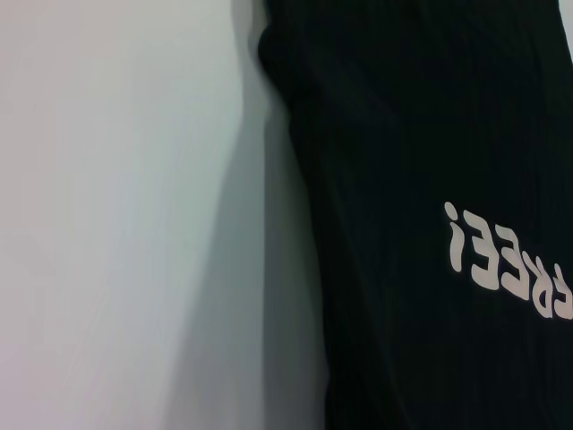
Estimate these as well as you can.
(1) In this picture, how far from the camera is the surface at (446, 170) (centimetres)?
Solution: 38
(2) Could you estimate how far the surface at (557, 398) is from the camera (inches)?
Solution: 15
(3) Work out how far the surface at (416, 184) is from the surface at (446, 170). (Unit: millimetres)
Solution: 47
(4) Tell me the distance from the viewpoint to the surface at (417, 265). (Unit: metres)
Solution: 0.31
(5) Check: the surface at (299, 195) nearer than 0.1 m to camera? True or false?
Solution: False
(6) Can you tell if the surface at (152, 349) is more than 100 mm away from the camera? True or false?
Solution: True
